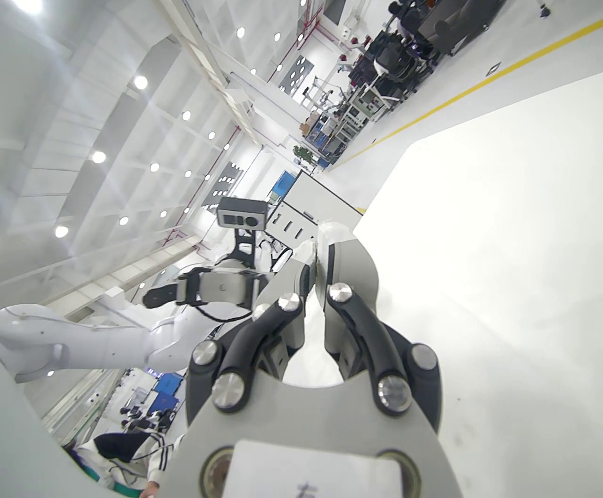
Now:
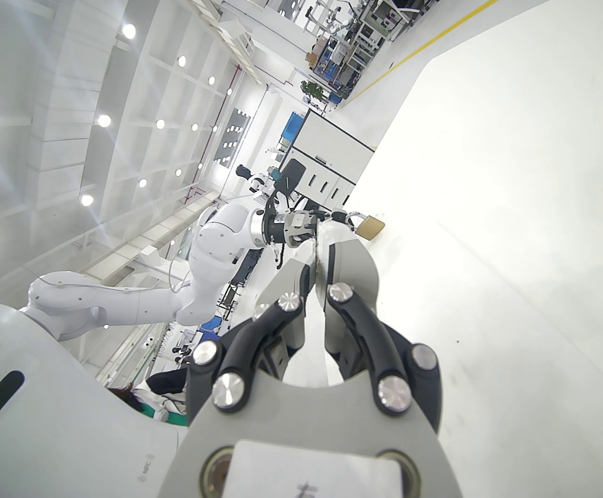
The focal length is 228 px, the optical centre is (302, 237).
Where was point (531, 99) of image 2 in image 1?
[501, 179]
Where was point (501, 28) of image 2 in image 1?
[472, 120]
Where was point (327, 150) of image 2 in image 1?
[315, 207]
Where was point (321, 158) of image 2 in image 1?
[309, 213]
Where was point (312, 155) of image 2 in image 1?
[300, 210]
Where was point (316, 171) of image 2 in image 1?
[303, 225]
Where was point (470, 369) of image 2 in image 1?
[472, 427]
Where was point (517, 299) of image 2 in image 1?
[509, 354]
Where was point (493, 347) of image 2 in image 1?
[492, 403]
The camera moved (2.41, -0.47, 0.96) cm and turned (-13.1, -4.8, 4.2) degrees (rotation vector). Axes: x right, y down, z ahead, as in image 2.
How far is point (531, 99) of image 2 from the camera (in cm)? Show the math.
Same point in image 1: (501, 179)
Lens distortion: too large to triangulate
Depth by eye ≈ 22.0 cm
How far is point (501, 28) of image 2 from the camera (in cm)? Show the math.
Same point in image 1: (472, 120)
Lens distortion: too large to triangulate
Depth by eye ≈ 30.4 cm
